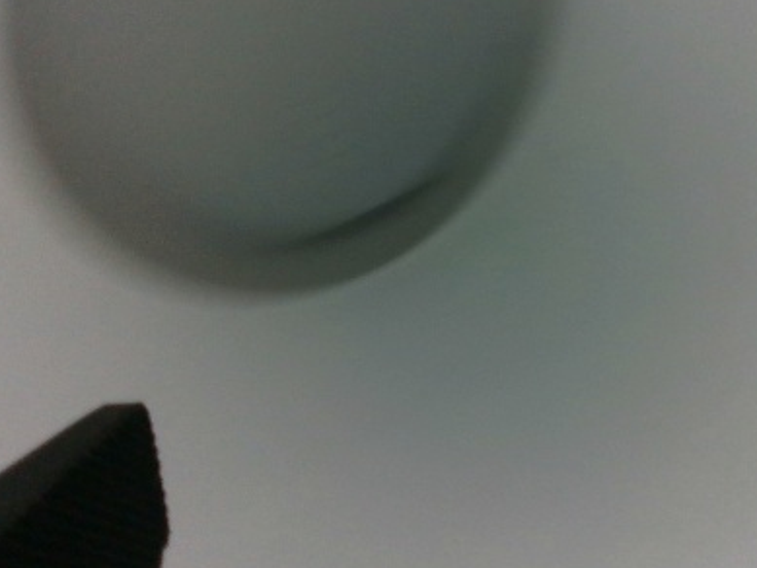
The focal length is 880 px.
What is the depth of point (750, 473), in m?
0.302
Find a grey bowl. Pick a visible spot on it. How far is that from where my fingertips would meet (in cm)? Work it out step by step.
Where the fingertips would meet: at (516, 492), depth ≈ 11.9 cm
Grey bowl: at (273, 86), depth ≈ 31.1 cm
Forward = object depth − fingertip depth = 31.1 − 11.9 = 19.2 cm
Right of the fingertips ≈ -7.4 cm
Down from the fingertips ≈ -9.2 cm
Straight-line distance = √(forward² + right² + down²) = √(19.2² + (-7.4)² + (-9.2)²) = 22.5 cm
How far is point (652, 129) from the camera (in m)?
0.300
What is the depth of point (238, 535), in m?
0.318
